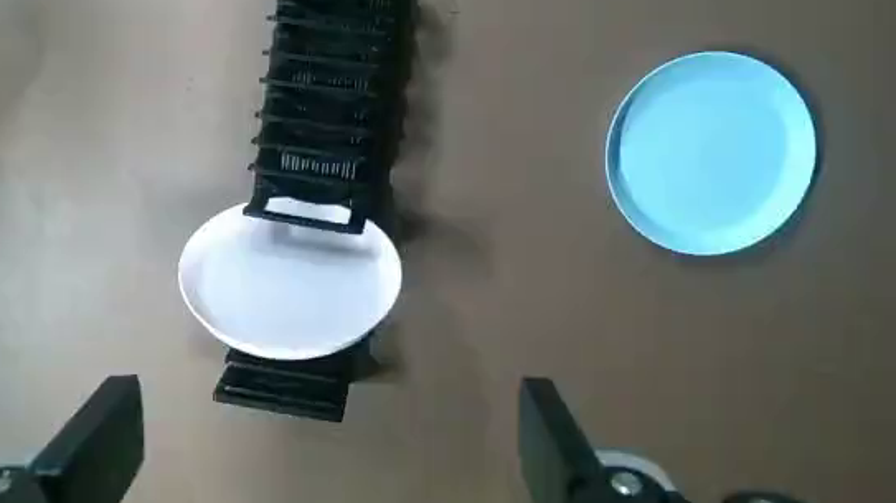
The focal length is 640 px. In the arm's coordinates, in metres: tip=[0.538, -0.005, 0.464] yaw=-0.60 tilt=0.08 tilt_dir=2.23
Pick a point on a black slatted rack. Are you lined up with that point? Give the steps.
Black slatted rack: at (340, 50)
Going straight down, the gripper lands at: (398, 171)
Error right in the picture ≈ -0.049 m
Error up in the picture ≈ 0.113 m
Picture right, in the arm's axes = (cos(yaw), sin(yaw)) = (cos(-0.60), sin(-0.60)) = (0.825, -0.565)
Picture up, in the arm's axes = (-sin(yaw), cos(yaw)) = (0.565, 0.825)
Move = error right × picture right + error up × picture up = -0.049 × (0.825, -0.565) + 0.113 × (0.565, 0.825) = (0.023, 0.121) m
Goal = tip + move = (0.538, -0.005) + (0.023, 0.121) = (0.561, 0.116) m
Length of the move = √(0.023² + 0.121²) = 0.123 m
Lined up (within 0.02 m)? 0.123 ≥ 0.02, so no
